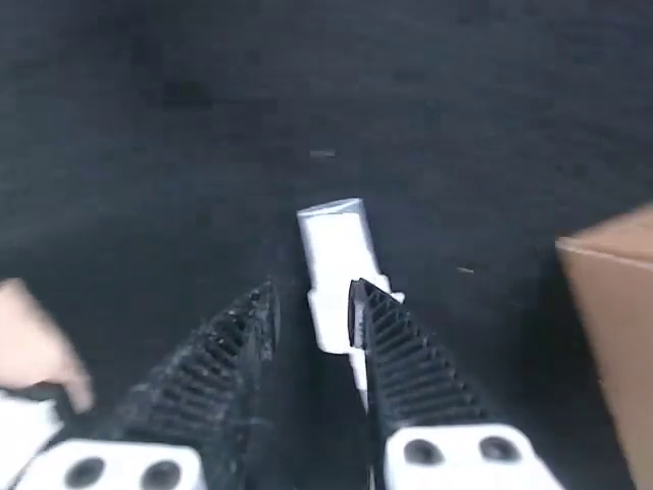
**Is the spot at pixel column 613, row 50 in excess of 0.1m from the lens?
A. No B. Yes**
B. Yes

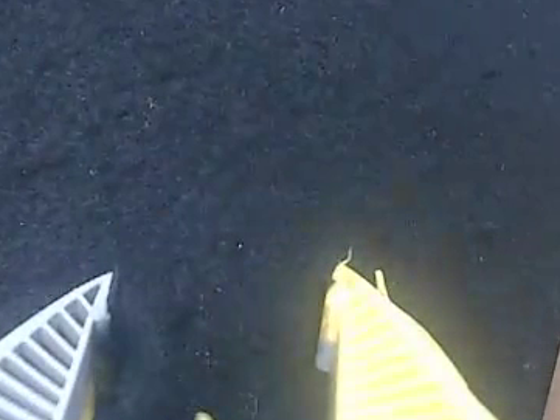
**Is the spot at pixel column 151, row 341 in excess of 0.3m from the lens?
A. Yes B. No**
B. No

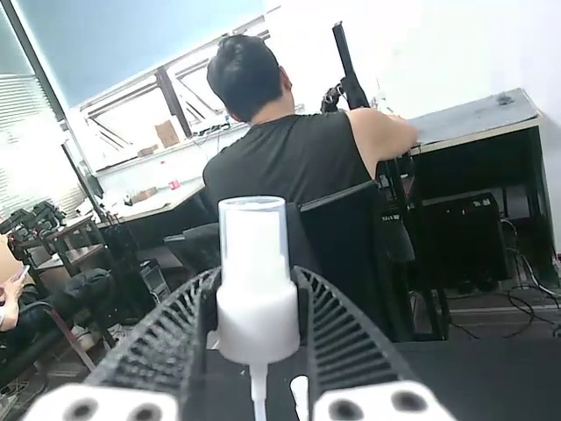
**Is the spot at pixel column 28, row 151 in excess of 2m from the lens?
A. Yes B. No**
A. Yes

